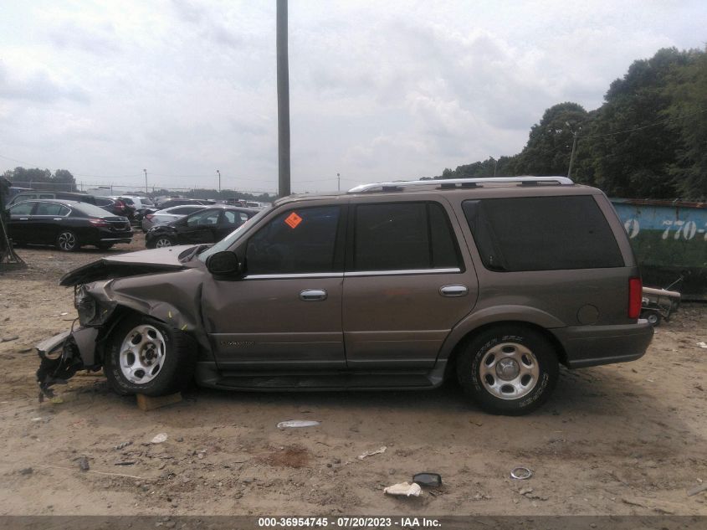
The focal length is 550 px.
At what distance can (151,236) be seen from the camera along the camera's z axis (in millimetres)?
15133

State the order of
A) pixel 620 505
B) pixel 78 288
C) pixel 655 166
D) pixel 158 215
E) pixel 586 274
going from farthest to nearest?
1. pixel 655 166
2. pixel 158 215
3. pixel 78 288
4. pixel 586 274
5. pixel 620 505

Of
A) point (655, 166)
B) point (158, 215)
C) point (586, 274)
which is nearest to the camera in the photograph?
point (586, 274)

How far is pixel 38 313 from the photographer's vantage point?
305 inches

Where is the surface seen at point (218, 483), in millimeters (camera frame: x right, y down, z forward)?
(-845, 1370, 3426)

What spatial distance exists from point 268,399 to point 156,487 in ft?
4.68

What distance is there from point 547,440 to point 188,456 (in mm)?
2565

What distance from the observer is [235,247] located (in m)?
4.46

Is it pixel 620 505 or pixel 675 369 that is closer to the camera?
pixel 620 505

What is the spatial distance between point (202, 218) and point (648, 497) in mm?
13434

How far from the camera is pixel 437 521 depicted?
306cm

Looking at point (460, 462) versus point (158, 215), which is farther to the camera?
point (158, 215)

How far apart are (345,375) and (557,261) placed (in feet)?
6.25

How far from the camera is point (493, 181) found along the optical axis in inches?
183

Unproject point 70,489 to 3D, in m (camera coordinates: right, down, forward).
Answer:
(-1.74, 1.38, 3.37)

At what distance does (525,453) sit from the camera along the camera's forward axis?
3.80m

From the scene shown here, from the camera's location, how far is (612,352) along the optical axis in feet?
14.0

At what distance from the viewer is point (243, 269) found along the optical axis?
4.39m

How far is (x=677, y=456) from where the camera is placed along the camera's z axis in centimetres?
379

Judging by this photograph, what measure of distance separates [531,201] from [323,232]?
1.69 m

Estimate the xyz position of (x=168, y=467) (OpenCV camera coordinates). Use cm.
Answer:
(-123, 134, 362)

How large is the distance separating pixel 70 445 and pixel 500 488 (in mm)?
3004

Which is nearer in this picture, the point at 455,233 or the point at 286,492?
the point at 286,492
